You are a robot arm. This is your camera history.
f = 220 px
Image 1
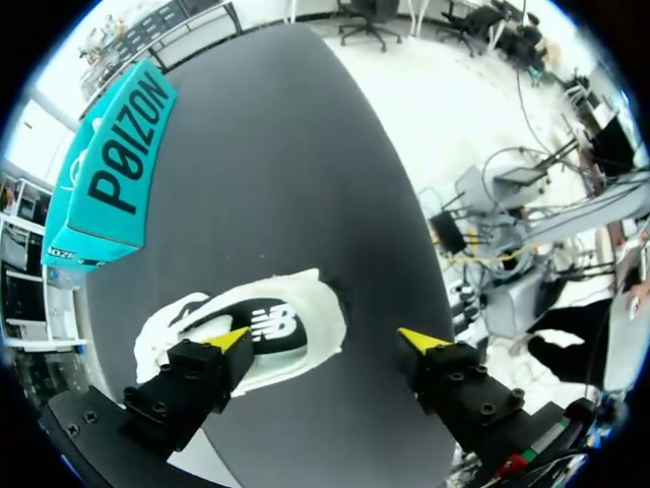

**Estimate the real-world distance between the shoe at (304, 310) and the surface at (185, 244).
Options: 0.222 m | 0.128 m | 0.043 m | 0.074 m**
0.222 m

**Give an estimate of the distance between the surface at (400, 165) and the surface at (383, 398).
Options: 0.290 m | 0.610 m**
0.290 m

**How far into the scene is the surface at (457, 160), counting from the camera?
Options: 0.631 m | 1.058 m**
1.058 m

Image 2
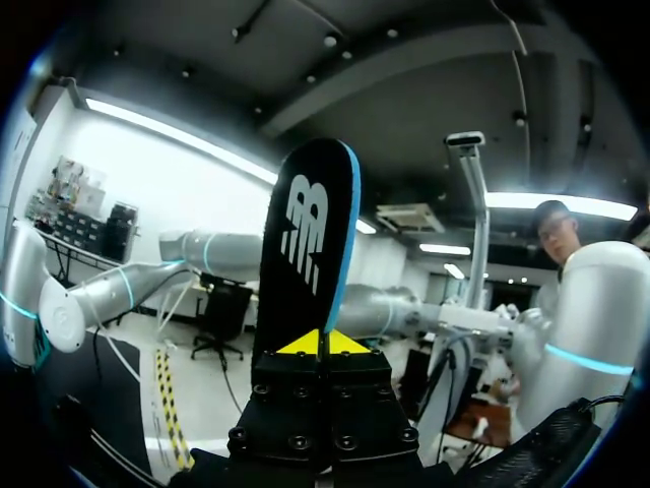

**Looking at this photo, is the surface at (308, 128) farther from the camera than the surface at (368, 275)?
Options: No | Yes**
No

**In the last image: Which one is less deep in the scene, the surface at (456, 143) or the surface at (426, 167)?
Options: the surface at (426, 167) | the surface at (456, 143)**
the surface at (456, 143)

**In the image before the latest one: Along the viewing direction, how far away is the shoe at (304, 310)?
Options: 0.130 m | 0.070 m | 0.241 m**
0.130 m

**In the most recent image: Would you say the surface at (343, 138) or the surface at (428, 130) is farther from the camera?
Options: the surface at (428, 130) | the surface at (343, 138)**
the surface at (343, 138)

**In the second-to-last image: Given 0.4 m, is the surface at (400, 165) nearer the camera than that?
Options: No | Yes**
Yes

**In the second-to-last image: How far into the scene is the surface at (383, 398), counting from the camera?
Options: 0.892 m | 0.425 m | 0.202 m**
0.202 m

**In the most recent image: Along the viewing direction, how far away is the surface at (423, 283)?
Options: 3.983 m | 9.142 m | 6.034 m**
6.034 m

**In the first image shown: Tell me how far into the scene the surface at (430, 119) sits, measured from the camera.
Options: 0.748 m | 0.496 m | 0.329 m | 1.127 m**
1.127 m

